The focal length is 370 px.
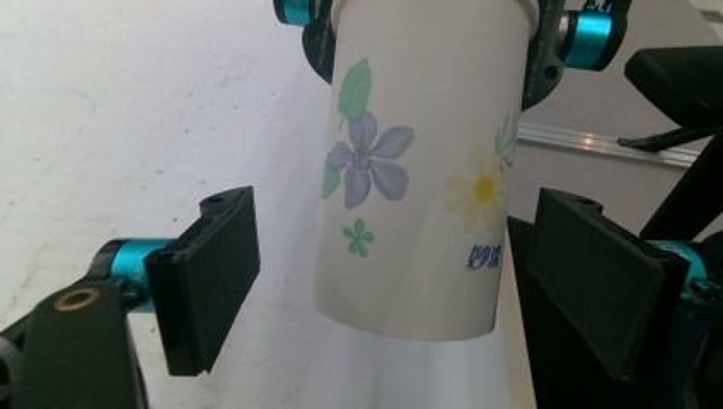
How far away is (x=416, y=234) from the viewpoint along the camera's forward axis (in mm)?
89

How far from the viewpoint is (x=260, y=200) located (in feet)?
0.790

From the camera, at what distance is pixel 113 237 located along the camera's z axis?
0.722 feet

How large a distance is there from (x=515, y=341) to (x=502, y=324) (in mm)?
10

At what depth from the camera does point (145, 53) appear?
0.341 m

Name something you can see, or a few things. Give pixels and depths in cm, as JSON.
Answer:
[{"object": "paper cup", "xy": [418, 171], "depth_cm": 8.8}]

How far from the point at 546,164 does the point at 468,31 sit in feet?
3.499

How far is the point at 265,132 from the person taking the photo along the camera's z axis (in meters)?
0.281

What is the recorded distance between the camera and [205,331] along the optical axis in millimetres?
76

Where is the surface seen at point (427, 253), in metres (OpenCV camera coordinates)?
(0.016, 0.012, 0.089)

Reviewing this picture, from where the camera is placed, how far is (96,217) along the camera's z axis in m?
0.229

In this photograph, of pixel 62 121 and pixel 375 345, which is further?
pixel 62 121

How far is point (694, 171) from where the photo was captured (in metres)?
0.385

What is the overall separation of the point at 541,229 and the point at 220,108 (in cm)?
26.7

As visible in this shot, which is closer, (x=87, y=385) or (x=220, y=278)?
(x=87, y=385)

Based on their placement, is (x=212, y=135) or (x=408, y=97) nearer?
(x=408, y=97)

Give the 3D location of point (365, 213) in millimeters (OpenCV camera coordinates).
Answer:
(1, 3, 91)

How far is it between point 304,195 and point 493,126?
170 millimetres
